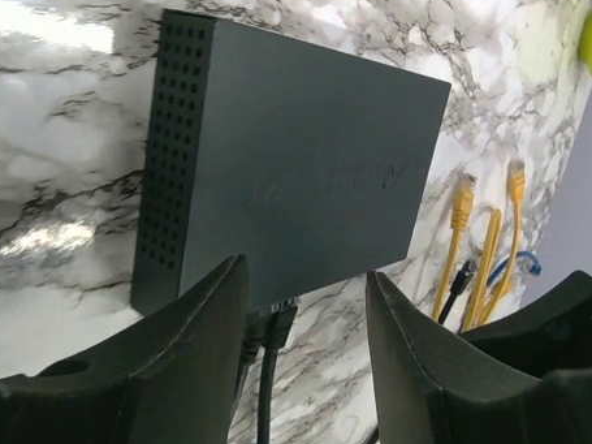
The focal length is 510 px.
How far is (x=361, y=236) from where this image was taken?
237 mm

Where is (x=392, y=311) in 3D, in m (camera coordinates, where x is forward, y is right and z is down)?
(0.101, 0.019, 0.018)

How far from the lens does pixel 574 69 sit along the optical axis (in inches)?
20.74

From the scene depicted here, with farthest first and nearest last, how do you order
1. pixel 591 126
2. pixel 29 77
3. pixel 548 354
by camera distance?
pixel 591 126, pixel 548 354, pixel 29 77

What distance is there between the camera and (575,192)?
2.191 ft

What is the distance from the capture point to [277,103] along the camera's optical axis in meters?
0.167

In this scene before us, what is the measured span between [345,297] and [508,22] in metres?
0.228

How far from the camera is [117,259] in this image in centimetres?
17.2

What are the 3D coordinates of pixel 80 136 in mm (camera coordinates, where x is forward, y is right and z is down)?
(148, -61, -24)

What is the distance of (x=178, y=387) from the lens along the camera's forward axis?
3.05 inches

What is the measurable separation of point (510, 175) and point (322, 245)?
12.67 inches

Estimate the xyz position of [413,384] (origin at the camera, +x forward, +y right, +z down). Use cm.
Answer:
(6.6, 1.5, 2.1)

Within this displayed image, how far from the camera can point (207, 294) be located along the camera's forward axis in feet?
0.368

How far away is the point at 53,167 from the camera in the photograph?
0.477 ft

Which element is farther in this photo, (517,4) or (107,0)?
(517,4)

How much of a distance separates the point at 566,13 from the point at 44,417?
0.527m

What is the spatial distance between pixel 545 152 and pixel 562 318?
35.7cm

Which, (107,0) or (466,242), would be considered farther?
(466,242)

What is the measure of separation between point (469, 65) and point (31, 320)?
0.287 metres

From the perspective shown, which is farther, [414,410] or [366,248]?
[366,248]

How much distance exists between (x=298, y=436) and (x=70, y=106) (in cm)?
24.2

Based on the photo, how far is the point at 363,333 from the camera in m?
0.334

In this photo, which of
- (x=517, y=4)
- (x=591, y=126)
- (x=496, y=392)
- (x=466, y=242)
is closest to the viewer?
(x=496, y=392)
